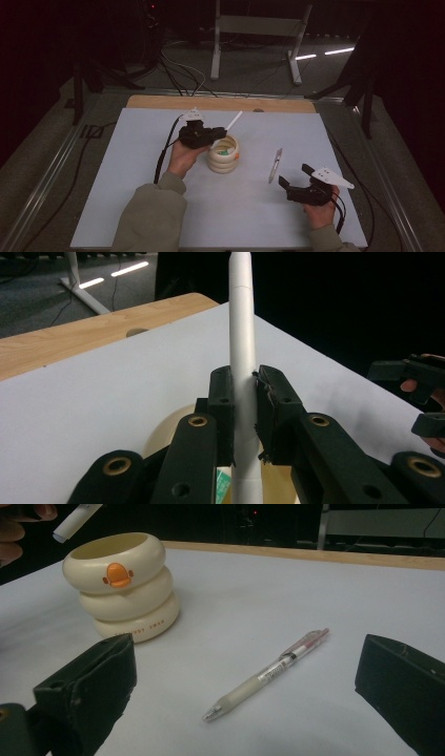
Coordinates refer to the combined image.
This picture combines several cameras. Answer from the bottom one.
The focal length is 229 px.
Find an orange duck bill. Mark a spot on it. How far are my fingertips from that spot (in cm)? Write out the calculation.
Where the fingertips would meet: pixel (240, 643), depth ≈ 11.2 cm
Orange duck bill: pixel (116, 573), depth ≈ 20.0 cm
Forward = object depth - fingertip depth = 20.0 - 11.2 = 8.8 cm
Right of the fingertips ≈ -10.2 cm
Down from the fingertips ≈ -5.6 cm
Total distance = √(forward² + right² + down²) = √(8.8² + (-10.2)² + (-5.6)²) = 14.6 cm
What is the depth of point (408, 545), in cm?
163.6
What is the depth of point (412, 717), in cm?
6.6
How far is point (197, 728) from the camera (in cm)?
17.2
